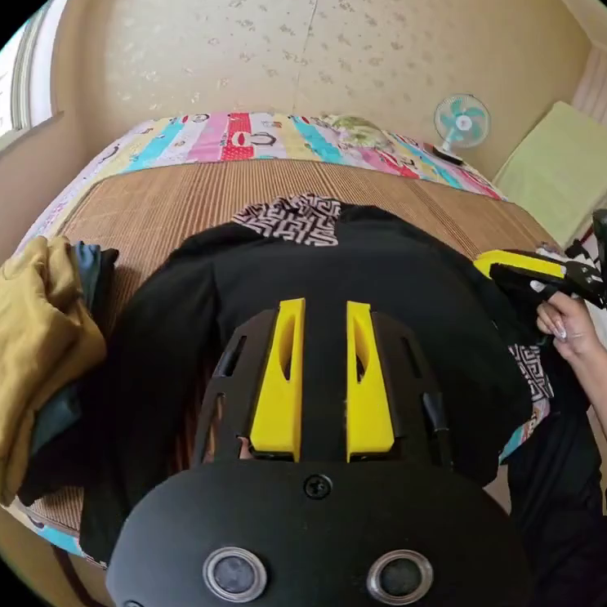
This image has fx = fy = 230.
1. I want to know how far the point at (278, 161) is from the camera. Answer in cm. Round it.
approx. 67 centimeters
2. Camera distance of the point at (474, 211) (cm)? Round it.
approx. 73 centimeters
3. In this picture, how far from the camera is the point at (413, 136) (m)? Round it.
approx. 1.30 meters
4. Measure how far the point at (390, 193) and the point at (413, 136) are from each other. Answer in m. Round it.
approx. 1.20 meters
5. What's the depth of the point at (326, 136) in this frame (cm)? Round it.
approx. 94 centimeters
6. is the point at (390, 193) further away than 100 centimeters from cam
no
